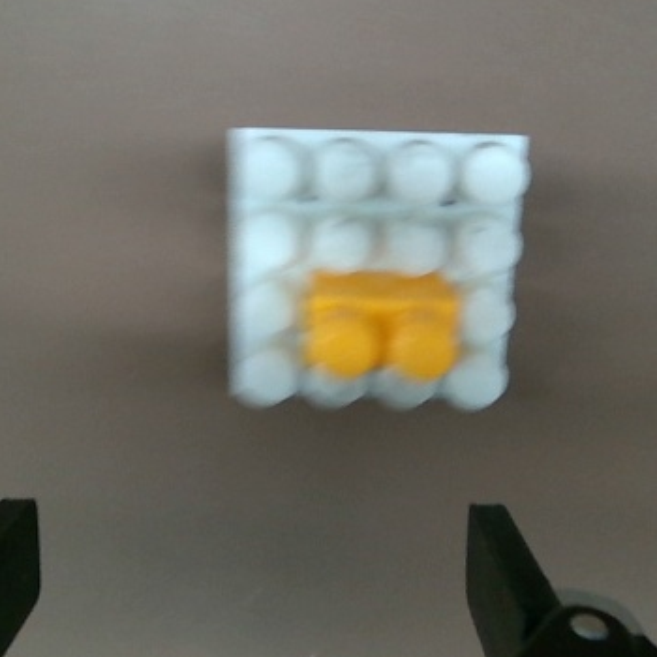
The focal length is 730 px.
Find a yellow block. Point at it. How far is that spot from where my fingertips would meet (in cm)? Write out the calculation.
Where the fingertips would meet: pixel (256, 517), depth ≈ 16.4 cm
Yellow block: pixel (381, 316), depth ≈ 30.0 cm
Ahead = object depth - fingertip depth = 30.0 - 16.4 = 13.6 cm
Right of the fingertips ≈ 4.3 cm
Down from the fingertips ≈ -3.2 cm
Straight-line distance = sqrt(ahead^2 + right^2 + down^2) = sqrt(13.6^2 + 4.3^2 + (-3.2)^2) = 14.6 cm
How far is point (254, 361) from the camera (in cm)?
33.9
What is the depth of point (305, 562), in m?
0.386
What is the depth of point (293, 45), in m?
0.313
